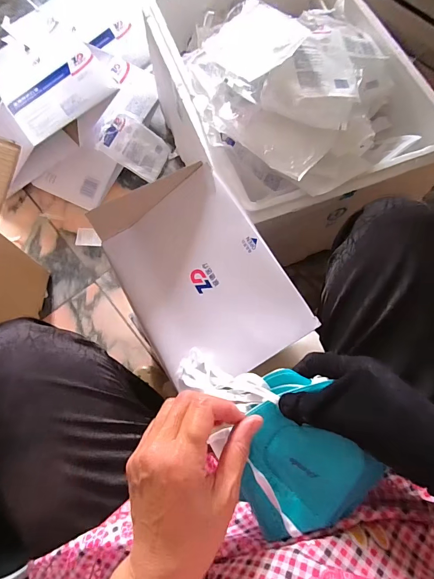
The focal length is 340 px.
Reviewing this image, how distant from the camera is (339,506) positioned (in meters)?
0.277

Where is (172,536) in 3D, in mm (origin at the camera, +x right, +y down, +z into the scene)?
(-29, 162, 224)

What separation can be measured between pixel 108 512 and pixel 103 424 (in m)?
0.079

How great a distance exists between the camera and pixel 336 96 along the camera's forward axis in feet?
1.749

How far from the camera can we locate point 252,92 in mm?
533

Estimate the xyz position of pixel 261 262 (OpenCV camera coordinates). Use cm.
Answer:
(5.4, -3.3, 41.8)

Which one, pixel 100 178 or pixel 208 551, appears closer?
pixel 208 551

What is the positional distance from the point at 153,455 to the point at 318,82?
0.570 metres

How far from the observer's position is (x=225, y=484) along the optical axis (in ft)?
0.818

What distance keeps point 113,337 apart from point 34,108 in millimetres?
605

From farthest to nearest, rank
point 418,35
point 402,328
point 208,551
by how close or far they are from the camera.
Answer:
1. point 418,35
2. point 402,328
3. point 208,551

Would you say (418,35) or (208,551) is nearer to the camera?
(208,551)

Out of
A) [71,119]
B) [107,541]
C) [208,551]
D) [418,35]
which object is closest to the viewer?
[208,551]

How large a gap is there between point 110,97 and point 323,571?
988 mm

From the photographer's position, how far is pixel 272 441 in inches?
11.43

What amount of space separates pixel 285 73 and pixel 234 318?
398 millimetres

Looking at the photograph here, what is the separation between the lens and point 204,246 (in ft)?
1.486

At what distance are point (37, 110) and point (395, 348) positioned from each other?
37.44 inches

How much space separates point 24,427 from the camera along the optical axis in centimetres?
33.3

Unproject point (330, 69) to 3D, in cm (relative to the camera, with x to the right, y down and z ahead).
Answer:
(18.0, -34.9, 54.3)

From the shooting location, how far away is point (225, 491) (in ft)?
0.810

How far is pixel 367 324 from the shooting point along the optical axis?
37.1 centimetres

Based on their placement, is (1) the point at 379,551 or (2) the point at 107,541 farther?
(2) the point at 107,541
